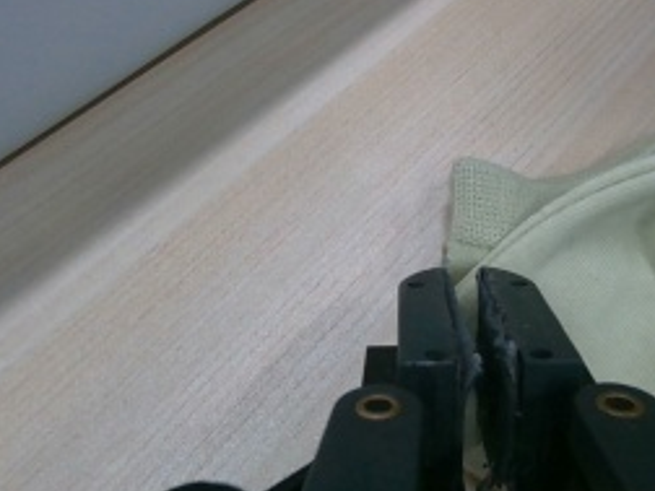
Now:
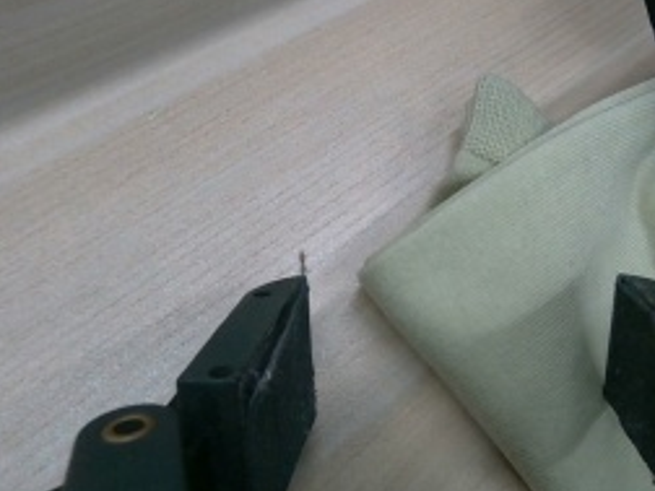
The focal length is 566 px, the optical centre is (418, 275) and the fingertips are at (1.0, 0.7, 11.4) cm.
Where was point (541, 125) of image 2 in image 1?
[534, 200]
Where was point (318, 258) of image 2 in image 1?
[331, 361]
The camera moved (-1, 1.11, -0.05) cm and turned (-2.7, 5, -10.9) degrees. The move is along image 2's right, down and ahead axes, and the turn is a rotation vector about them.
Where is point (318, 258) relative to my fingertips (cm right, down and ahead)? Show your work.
Same point in image 1: (331, 361)
Lens distortion: small
With the camera's turn undone = (331, 361) rotated by (2.7, -5, 10.9) degrees = (268, 312)
Parallax in y = 312 - 258 = 54 px
Pixels from centre = 312 - 275 = 37 px
Depth = (focal length * move down - pixels from centre * move ahead) / parallax = (566 * 1.11 - 37 * (-0.05)) / 54 = (628.26 - (-1.85)) / 54 = 630.11 / 54 = 11.7 cm
Right of the camera = (x - centre x) * depth / focal length = (318 - 418) * 11.7 / 566 = -2.1 cm
Down from the camera = (y - centre y) * depth / focal length = (258 - 275) * 11.7 / 566 = -0.4 cm
From the fingertips = (right, down, depth) - fingertips = (-2.1, -0.4, 11.7) - (1.0, 0.7, 11.4) = (-3.1, -1.1, 0.3) cm
Would the fingertips close on that exact spot? maybe
